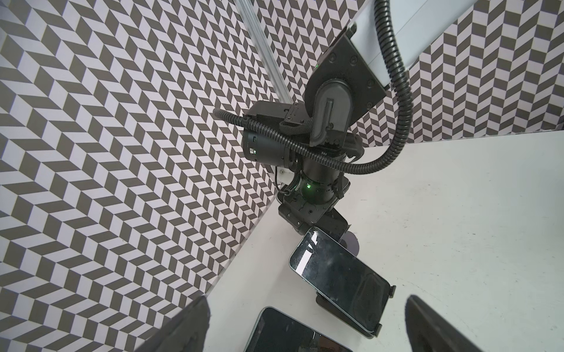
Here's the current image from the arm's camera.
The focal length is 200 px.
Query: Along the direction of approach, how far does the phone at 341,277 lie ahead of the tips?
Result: The approach depth from the fingertips to the phone at 341,277 is about 14.3 cm.
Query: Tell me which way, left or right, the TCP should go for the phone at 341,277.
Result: To line up with the phone at 341,277, the gripper must shift right.
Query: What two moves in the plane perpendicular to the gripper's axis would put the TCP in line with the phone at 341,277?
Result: To line the gripper up with the phone at 341,277 in its own frame, it should move 5.9 cm right and 14.5 cm down.
